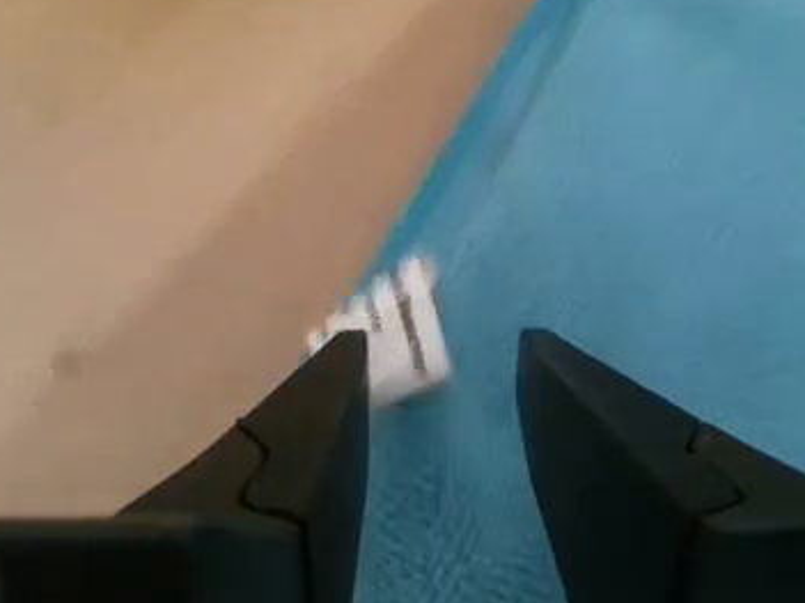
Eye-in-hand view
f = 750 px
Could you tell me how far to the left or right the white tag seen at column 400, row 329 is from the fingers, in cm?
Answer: The arm's lateral step to align the jaws with the white tag seen at column 400, row 329 is 0.6 cm to the left.
